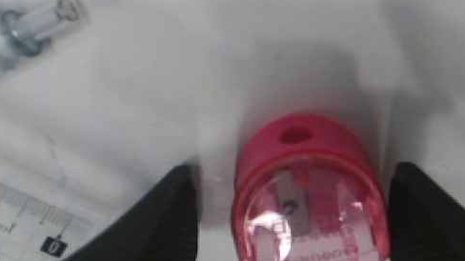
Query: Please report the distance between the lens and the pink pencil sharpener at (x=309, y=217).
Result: Roughly 10.0 centimetres from the viewpoint.
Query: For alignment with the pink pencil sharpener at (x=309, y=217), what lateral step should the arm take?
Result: Estimate: 0.4 centimetres right.
